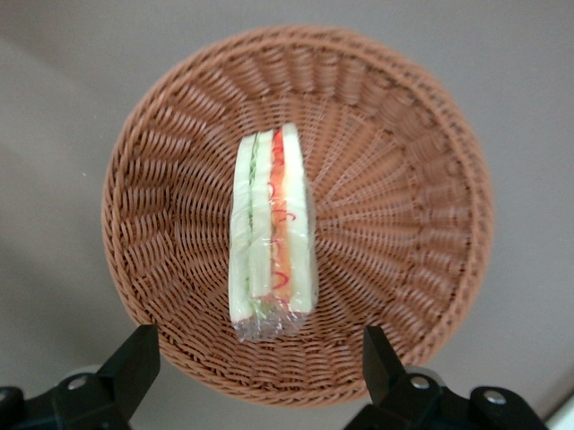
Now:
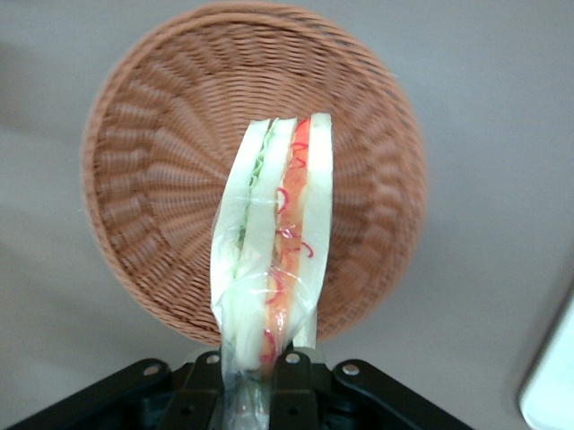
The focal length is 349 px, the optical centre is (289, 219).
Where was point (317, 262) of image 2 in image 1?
moved
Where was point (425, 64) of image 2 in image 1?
[500, 166]
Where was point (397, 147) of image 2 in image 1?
[463, 242]
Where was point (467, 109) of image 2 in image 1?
[521, 222]
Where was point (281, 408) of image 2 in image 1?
on the gripper
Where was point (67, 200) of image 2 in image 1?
[73, 158]
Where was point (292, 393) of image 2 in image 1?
on the gripper
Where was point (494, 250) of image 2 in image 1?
[495, 358]
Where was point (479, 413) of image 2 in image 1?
out of view
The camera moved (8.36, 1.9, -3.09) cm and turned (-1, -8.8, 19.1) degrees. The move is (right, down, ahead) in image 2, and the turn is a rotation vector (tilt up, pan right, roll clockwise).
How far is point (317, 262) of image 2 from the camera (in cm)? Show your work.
Match in image 1: it moved, so can't triangulate
Depth by eye ≈ 14.4 cm
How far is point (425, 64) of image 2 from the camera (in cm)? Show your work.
Match in image 1: (500, 166)
Lens distortion: small
Without the rotation = (500, 166) rotated by (1, 8.8, -19.1) degrees = (547, 70)
Shift in x = 547 - 425 = 122 px
Pixels from centre = 547 - 289 = 258 px
Depth = (focal length · move right - pixels from centre · move ahead) / shift = (349 · 8.36 - 258 · (-3.09)) / 122 = (2917.64 - (-797.22)) / 122 = 3714.86 / 122 = 30.4 cm
